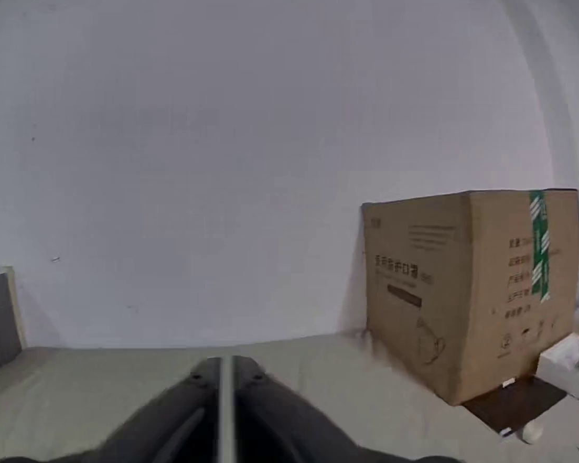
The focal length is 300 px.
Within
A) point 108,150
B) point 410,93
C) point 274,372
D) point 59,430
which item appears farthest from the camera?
point 410,93

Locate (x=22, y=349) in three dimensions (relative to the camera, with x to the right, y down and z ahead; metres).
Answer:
(-1.136, 0.530, 0.858)

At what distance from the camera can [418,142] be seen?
1.192m

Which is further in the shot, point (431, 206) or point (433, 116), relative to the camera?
point (433, 116)

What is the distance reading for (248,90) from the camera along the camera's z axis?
1070 mm

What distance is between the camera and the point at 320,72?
3.654 ft

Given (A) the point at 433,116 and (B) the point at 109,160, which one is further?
(A) the point at 433,116

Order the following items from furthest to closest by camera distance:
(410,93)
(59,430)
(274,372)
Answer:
(410,93)
(274,372)
(59,430)

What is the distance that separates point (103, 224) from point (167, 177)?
1.046ft

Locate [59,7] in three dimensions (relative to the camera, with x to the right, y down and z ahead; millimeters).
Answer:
(-1062, -1166, 889)

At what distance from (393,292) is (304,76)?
868 millimetres

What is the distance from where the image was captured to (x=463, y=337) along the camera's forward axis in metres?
0.591

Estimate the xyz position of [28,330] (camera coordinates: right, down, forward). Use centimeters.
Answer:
(-113.7, 45.3, 91.6)

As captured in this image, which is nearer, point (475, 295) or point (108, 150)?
point (475, 295)

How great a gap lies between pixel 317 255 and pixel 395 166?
0.488 meters

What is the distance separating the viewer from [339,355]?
93.7 centimetres

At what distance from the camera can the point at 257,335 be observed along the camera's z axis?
1100 mm

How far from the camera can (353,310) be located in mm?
1166

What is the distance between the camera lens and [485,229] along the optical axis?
1.879ft

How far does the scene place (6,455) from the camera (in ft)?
0.974

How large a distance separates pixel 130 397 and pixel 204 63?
121.0 centimetres

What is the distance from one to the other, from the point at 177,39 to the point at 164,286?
1.019 metres

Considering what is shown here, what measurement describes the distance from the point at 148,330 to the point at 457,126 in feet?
5.261
